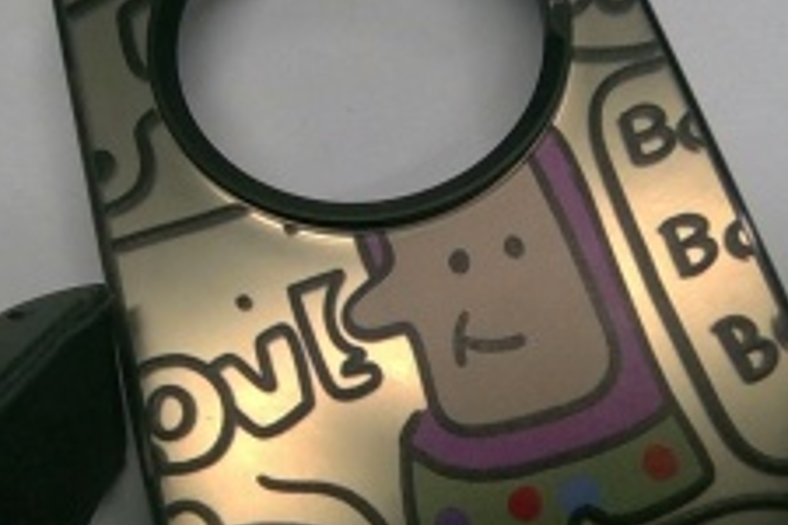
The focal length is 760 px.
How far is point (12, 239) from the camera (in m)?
0.10
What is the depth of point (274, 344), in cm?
8.9
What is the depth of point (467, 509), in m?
0.08
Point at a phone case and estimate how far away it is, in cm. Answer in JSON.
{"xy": [506, 488], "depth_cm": 8.4}
